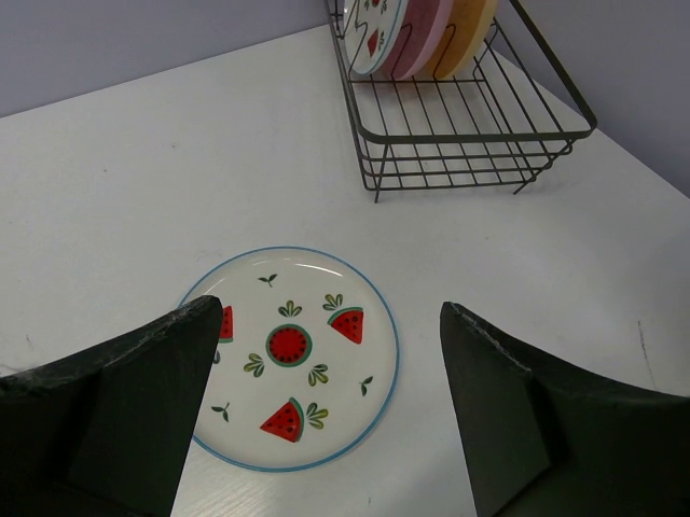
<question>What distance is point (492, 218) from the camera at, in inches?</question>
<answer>approximately 19.2in</answer>
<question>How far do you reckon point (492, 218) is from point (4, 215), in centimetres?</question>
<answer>approximately 52.6cm</answer>
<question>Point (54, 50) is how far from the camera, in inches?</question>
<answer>approximately 19.4in</answer>
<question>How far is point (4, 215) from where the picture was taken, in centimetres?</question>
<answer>approximately 43.5cm</answer>
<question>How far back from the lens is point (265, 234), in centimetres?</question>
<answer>approximately 44.9cm</answer>
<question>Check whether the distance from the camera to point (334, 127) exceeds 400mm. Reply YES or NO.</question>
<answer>YES</answer>
